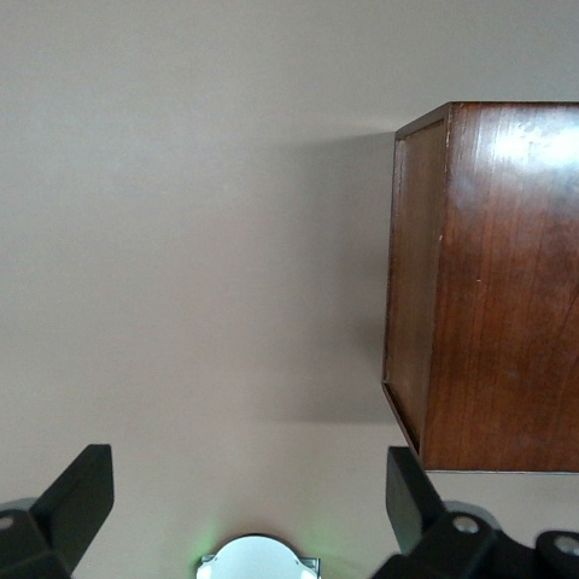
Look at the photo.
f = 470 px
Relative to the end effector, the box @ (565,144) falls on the right.
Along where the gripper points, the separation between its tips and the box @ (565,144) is 9.5 inches.
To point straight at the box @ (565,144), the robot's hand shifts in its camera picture up.
